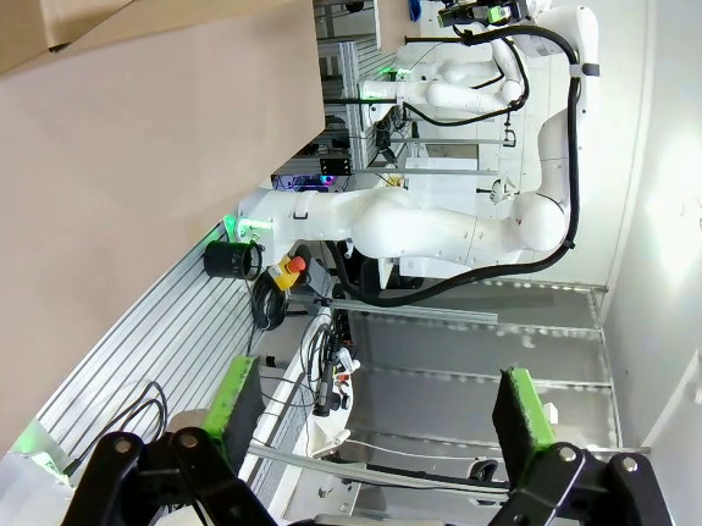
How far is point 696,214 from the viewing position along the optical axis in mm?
2037

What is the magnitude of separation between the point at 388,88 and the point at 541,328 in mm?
2538

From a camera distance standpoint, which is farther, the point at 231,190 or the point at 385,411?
the point at 385,411

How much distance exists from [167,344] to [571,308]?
364.3 centimetres

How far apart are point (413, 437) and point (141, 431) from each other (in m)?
2.477

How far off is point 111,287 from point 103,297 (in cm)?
1.8

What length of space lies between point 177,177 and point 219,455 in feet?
1.887

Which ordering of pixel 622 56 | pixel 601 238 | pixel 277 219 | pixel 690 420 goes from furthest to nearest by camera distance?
pixel 601 238
pixel 622 56
pixel 690 420
pixel 277 219

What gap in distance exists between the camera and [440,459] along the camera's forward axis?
9.046 feet

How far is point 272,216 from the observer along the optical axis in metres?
0.972

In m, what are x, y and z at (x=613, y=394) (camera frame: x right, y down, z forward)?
(2.052, 1.030, 2.936)

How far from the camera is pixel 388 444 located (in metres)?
2.861

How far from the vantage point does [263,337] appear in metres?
1.184

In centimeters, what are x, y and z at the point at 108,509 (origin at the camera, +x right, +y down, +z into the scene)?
(-5.1, 5.2, 7.3)

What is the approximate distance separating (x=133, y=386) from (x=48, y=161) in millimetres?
472

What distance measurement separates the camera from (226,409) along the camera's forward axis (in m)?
0.110

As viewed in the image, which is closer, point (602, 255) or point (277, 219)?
point (277, 219)

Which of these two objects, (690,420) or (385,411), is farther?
(385,411)

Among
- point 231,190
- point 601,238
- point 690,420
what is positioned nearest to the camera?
point 231,190

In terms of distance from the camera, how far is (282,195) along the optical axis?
986mm

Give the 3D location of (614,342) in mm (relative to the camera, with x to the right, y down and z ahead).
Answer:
(2186, 657, 3185)

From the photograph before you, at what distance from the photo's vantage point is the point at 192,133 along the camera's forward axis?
61.4 centimetres

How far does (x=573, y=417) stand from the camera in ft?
9.359
